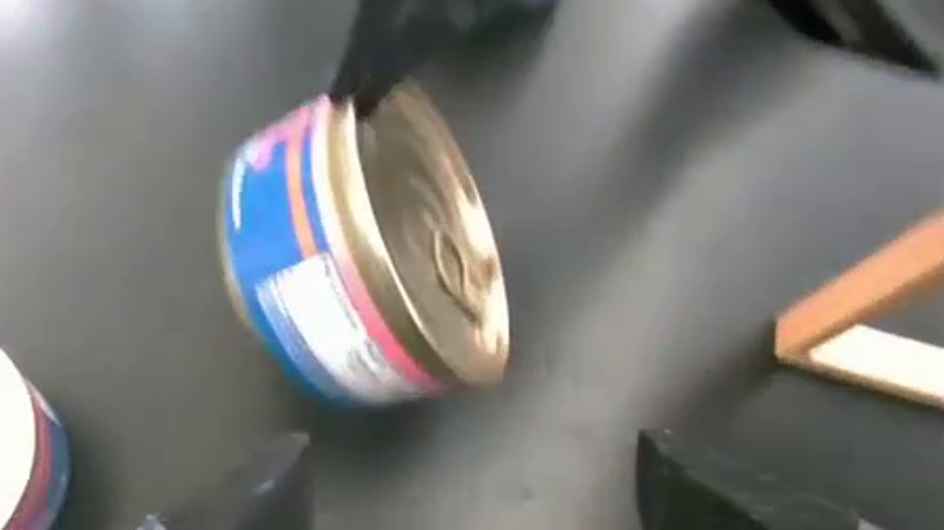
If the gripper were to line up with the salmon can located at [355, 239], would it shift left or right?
Left
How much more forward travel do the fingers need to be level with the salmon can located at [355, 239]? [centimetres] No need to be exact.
About 6 centimeters
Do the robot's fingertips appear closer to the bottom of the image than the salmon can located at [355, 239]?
Yes
